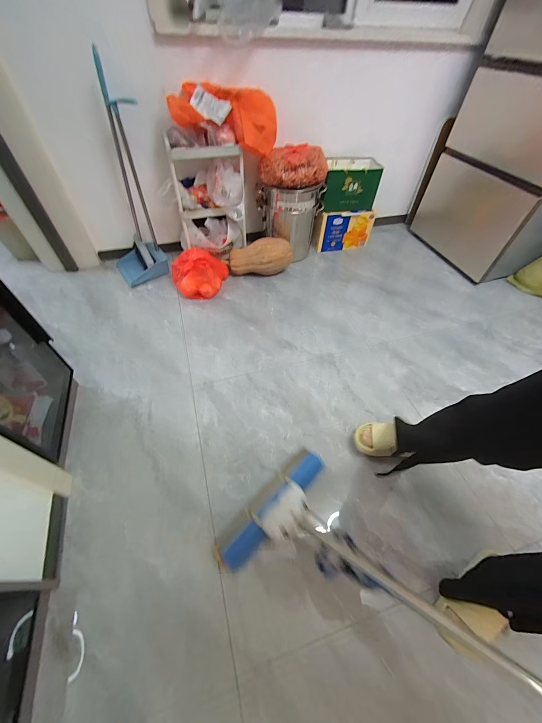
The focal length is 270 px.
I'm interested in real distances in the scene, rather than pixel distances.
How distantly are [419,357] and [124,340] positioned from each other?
1261 millimetres

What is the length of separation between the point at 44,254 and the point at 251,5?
1313mm

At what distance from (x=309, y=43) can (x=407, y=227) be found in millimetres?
1069

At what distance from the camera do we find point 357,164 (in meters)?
1.43

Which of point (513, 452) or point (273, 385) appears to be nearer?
point (513, 452)

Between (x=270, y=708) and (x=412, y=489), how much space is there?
24.13 inches

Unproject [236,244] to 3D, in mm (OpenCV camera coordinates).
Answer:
(-179, -611, 1431)

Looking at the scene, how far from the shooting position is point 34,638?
774 mm

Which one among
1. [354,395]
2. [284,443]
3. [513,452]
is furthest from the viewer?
[354,395]

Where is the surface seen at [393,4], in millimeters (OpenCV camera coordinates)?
(498, -1452, 1118)

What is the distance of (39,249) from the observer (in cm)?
131.3

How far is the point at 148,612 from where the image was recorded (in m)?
0.66

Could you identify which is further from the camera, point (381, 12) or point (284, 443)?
point (381, 12)

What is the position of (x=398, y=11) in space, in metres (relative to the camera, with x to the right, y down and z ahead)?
(0.525, -1.440, 1.129)

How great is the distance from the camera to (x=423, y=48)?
120.7 cm

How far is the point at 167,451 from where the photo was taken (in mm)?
904

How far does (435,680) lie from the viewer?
0.60 m

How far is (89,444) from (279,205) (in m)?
1.27

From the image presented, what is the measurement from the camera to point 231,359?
1140 mm

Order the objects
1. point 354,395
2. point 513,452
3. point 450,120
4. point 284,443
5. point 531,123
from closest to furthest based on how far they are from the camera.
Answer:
1. point 513,452
2. point 284,443
3. point 354,395
4. point 531,123
5. point 450,120

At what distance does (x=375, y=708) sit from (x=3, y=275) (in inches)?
83.15

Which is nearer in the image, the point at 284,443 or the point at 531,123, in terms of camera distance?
the point at 284,443

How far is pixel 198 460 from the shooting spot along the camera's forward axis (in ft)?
2.90
